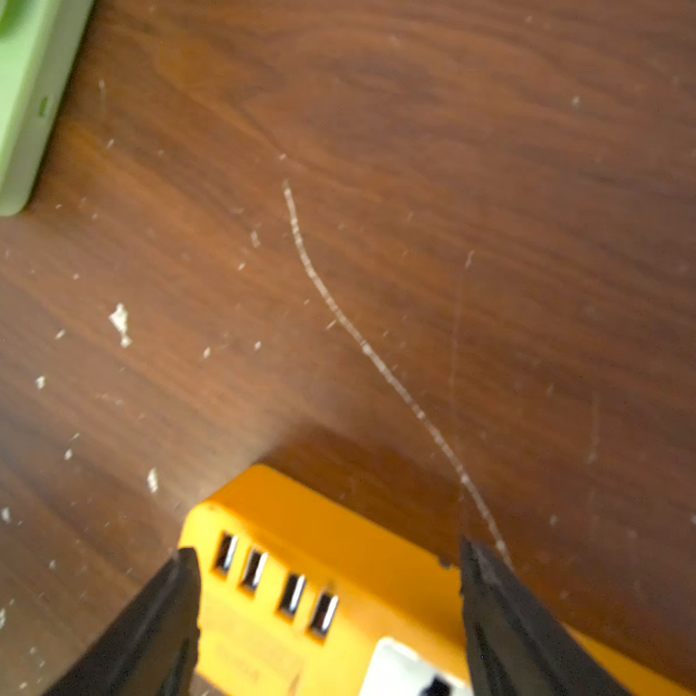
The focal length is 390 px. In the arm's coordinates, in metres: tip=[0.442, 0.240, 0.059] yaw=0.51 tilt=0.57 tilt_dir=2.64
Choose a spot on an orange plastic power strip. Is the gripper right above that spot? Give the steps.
Orange plastic power strip: at (351, 537)
Spot straight below the gripper: (334, 552)
Error right in the picture ≈ 0.002 m
Error up in the picture ≈ -0.001 m
Picture right, in the arm's axes = (cos(yaw), sin(yaw)) = (cos(0.51), sin(0.51)) = (0.873, 0.488)
Picture up, in the arm's axes = (-sin(yaw), cos(yaw)) = (-0.488, 0.873)
Move = error right × picture right + error up × picture up = 0.002 × (0.873, 0.488) + (-0.001) × (-0.488, 0.873) = (0.002, 0.000) m
New position = tip + move = (0.442, 0.240) + (0.002, 0.000) = (0.444, 0.240) m
Distance to move = √(0.002² + 0.000²) = 0.002 m
Lined up (within 0.02 m)? 0.002 < 0.02, so yes
